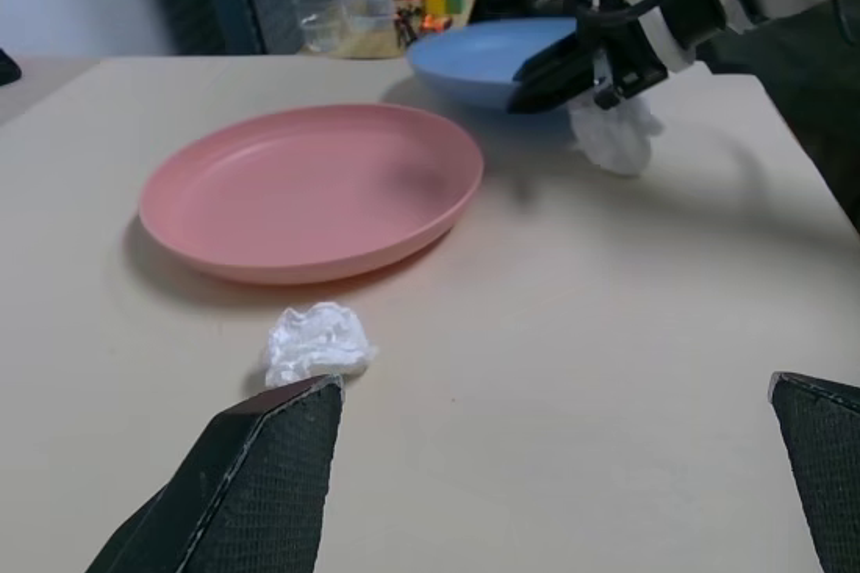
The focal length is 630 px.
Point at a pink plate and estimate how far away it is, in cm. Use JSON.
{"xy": [310, 194], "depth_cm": 38.1}
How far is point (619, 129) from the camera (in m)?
0.405
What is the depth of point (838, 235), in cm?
35.4
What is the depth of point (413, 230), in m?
0.319
